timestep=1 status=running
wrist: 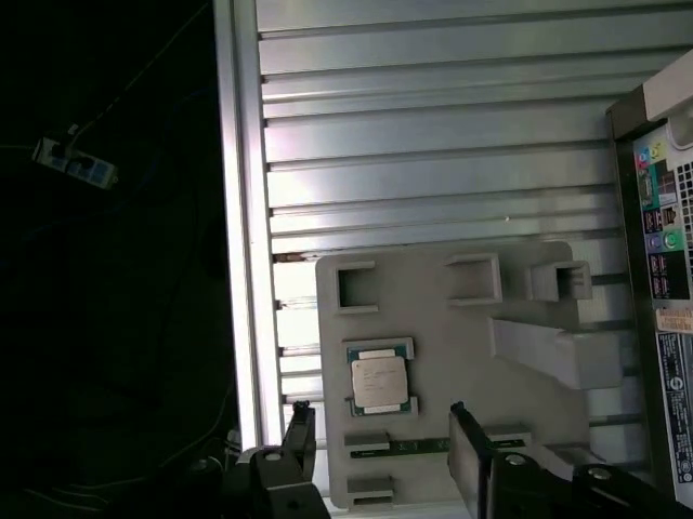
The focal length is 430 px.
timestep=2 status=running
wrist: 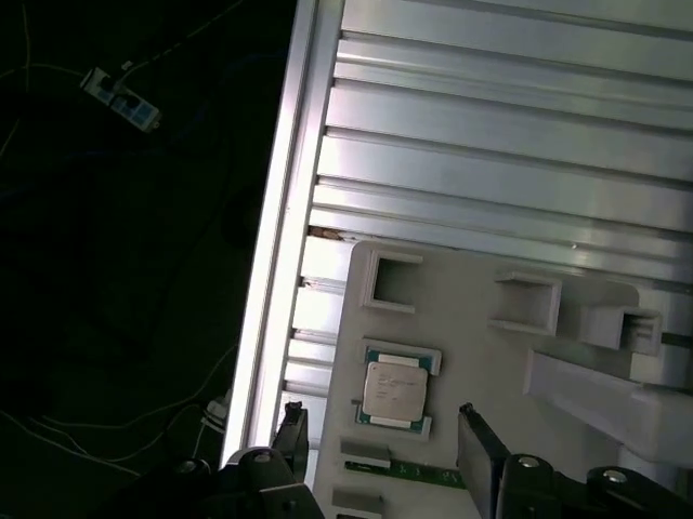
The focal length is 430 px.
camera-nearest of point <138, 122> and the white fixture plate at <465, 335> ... the white fixture plate at <465, 335>
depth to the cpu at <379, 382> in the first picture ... 341 millimeters
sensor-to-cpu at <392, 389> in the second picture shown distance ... 302 millimeters
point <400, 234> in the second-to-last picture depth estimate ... 369 millimeters
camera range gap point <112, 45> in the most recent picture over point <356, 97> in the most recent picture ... 843 millimeters
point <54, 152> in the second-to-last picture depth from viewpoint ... 1185 millimeters
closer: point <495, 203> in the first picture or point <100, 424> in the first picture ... point <495, 203> in the first picture
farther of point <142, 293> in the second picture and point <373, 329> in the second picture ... point <142, 293> in the second picture
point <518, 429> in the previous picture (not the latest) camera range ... 341 millimeters
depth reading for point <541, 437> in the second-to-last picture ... 353 millimeters
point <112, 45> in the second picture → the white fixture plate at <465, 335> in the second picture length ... 1316 millimeters
